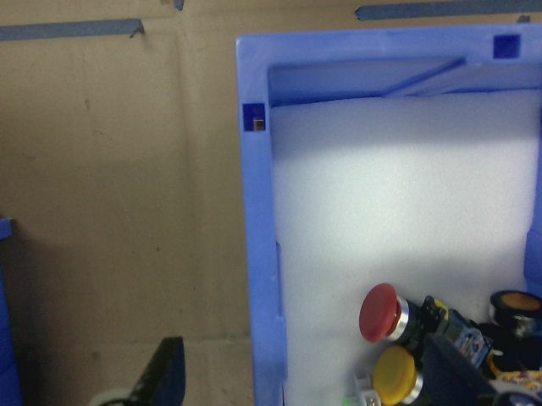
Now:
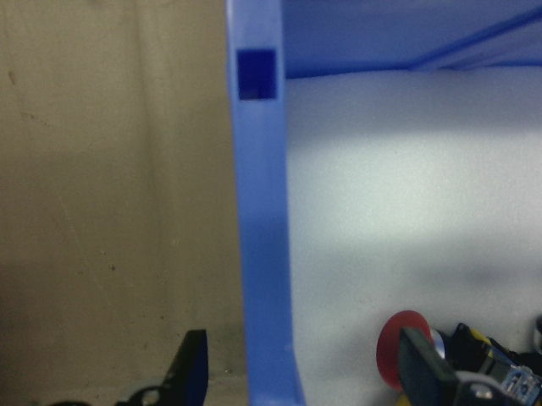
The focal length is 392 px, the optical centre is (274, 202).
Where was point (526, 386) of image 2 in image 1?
[477, 345]
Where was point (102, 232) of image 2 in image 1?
[150, 220]
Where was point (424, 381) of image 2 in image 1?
on the gripper
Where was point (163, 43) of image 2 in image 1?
[198, 77]
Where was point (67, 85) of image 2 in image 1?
[127, 109]
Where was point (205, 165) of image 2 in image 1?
[229, 169]
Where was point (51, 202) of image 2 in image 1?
[113, 197]
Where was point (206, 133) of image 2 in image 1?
[229, 145]
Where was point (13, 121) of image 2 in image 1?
[87, 136]
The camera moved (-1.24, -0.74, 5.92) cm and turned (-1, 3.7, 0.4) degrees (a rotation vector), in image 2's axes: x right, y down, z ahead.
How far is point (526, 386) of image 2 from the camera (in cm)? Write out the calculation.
In image 1: (477, 345)
Lens distortion: small
With the camera's turn undone = (477, 345) rotated by (1, -3.7, -0.4) degrees = (446, 332)
Disparity in x = 446 − 526 = -80 px
Pixels from centre = 446 − 274 = 172 px
Depth = (focal length × move right − pixels from centre × move ahead) / disparity = (392 × (-1.24) − 172 × 5.92) / (-80) = (-486.08 − 1018.24) / (-80) = -1504.32 / (-80) = 18.8 cm
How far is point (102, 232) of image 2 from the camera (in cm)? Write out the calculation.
In image 1: (150, 220)
Lens distortion: small
With the camera's turn undone = (150, 220) rotated by (1, -3.7, -0.4) degrees = (122, 214)
Disparity in x = 122 − 102 = 20 px
Pixels from centre = 122 − 274 = -152 px
Depth = (focal length × move right − pixels from centre × move ahead) / disparity = (392 × (-1.24) − (-152) × 5.92) / 20 = (-486.08 − (-899.84)) / 20 = 413.76 / 20 = 20.7 cm
